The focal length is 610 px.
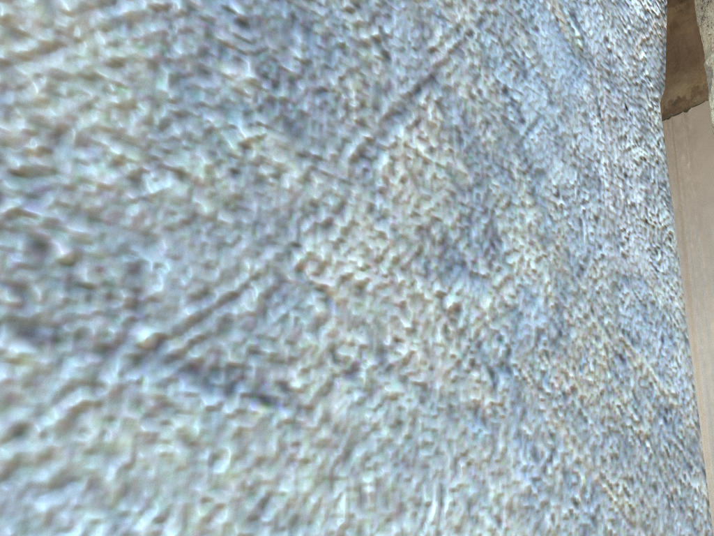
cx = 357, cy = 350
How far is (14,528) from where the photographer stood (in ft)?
0.63

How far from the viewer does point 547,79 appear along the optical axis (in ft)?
1.52

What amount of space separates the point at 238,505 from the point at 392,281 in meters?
0.14

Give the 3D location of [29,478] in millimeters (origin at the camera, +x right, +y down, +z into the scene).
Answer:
(-106, 41, 198)

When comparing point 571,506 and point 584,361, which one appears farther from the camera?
point 584,361

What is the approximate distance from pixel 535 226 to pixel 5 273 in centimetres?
33

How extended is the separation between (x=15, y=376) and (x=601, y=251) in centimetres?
41

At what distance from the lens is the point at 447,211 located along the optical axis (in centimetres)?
36

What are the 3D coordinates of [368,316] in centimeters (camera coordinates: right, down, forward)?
(1, -2, 31)

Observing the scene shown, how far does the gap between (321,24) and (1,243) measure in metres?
0.20

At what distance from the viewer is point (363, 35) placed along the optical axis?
34 centimetres

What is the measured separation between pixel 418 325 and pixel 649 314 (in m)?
0.28

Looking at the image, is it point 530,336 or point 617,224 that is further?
point 617,224

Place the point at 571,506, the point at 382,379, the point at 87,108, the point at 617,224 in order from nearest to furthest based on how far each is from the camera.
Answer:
the point at 87,108
the point at 382,379
the point at 571,506
the point at 617,224

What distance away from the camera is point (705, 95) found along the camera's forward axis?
11869mm

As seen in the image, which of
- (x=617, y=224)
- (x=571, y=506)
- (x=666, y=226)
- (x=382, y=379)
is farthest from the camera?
(x=666, y=226)

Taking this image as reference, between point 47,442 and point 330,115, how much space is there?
206mm

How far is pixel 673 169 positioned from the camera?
1196 cm

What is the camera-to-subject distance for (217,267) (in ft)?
0.84

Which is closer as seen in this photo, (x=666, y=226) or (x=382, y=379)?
(x=382, y=379)

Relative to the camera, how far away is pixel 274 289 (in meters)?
0.27

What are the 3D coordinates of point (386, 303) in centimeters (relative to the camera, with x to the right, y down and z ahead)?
(2, -2, 31)

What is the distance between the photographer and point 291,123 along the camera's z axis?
30 centimetres
